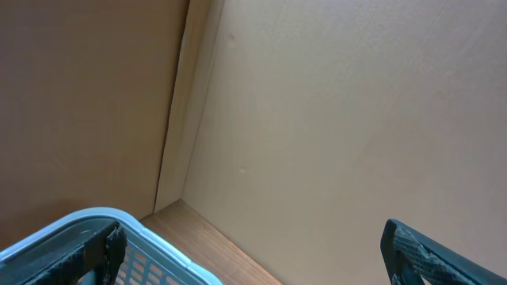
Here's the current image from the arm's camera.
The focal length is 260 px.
how far left or right do the fingers have to go to be in line with the grey plastic basket seen at (155,265)
a: left 16.0 cm
b: right 16.0 cm

a

Along the gripper's own up/down axis, how far is the grey plastic basket seen at (155,265) from the gripper's pointing line?
a: down 28.9 cm
b: up 28.9 cm

a

How much reach is still needed along the approach axis to get level with the grey plastic basket seen at (155,265)?
a: 11.6 cm
b: 21.4 cm

b

